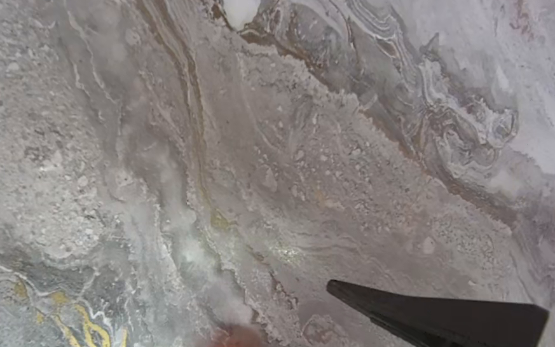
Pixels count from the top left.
**Question:** Between the surface at (503, 54) and the surface at (236, 278), which is nearer the lens?
[A] the surface at (503, 54) [B] the surface at (236, 278)
**Answer:** B

**Question:** Between the surface at (552, 40) and the surface at (226, 61), which is nearer the lens?
[A] the surface at (226, 61) [B] the surface at (552, 40)
**Answer:** A

**Question:** Between the surface at (325, 273) and the surface at (138, 70), which is nearer the lens?
[A] the surface at (325, 273) [B] the surface at (138, 70)
**Answer:** B

**Question:** What distance separates the surface at (134, 264) from the camera?
[A] 9 cm [B] 18 cm [C] 5 cm
**Answer:** B

**Question:** In three-dimensional space, how far apart are the surface at (325, 273) and the surface at (138, 70)?
[A] 3 cm [B] 14 cm [C] 7 cm
**Answer:** B

**Question:** The surface at (236, 278) from the surface at (503, 54), distance?
[A] 23 cm [B] 6 cm [C] 3 cm [D] 12 cm
**Answer:** A

**Question:** Quick check: how far is the surface at (134, 264) from the surface at (226, 61)?
[A] 4 cm [B] 1 cm [C] 10 cm [D] 2 cm
**Answer:** C

